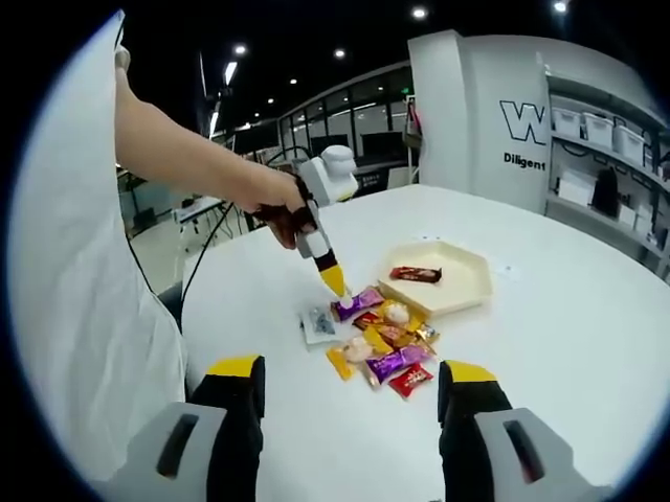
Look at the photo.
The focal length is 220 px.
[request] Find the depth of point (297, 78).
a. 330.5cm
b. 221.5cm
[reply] a.
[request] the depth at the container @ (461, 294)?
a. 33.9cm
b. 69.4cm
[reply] a.
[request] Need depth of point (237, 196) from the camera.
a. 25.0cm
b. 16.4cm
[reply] a.
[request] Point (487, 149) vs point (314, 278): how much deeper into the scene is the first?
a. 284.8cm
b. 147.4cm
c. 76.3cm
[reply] b.
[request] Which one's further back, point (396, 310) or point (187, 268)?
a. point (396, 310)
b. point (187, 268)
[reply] b.
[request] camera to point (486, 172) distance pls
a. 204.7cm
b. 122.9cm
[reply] a.
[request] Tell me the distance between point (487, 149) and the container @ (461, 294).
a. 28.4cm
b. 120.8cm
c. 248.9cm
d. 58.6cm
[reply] c.
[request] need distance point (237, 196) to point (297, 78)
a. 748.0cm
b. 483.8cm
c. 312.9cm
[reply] b.
